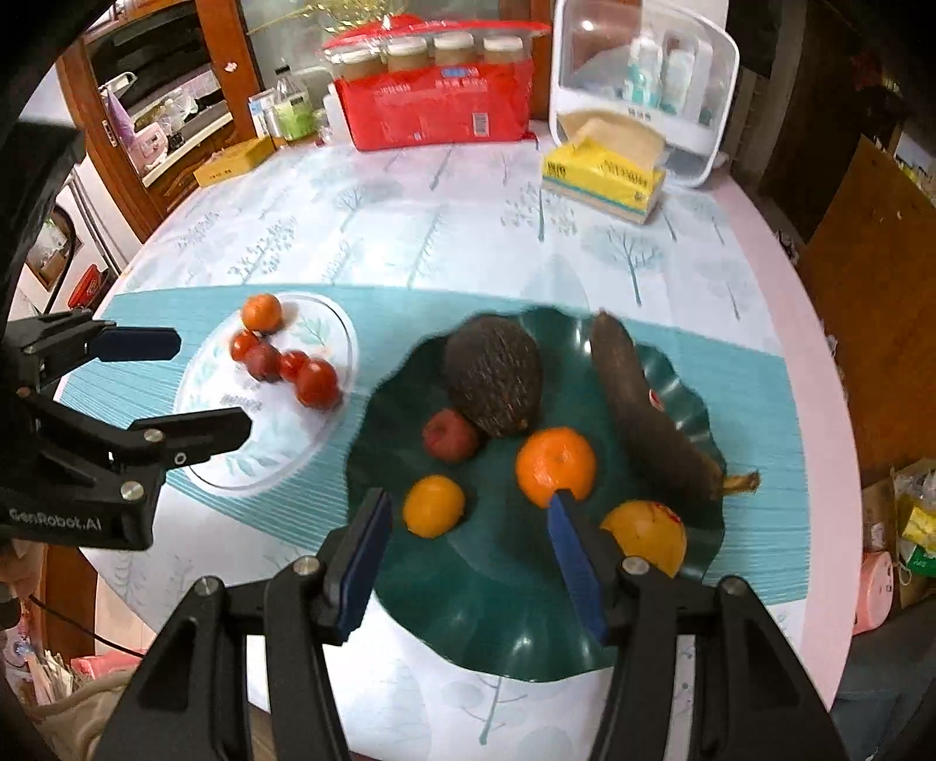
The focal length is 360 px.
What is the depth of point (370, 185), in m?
0.407
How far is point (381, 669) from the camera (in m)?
0.170
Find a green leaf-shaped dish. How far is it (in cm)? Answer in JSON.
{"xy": [486, 633], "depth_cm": 16.7}
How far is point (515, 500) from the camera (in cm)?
21.1
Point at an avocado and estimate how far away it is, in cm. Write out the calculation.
Position in the image: (495, 375)
Edge pixels: (482, 314), (505, 437)
Size in pixels = √((505 - 482)² + (437 - 314)²) = 125 px
Actual size ≈ 7.3 cm
Distance = focal length × actual size / size in pixels = 360 × 7.3 / 125 = 21.0 cm
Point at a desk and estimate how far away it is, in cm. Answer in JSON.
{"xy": [410, 235], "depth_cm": 34.4}
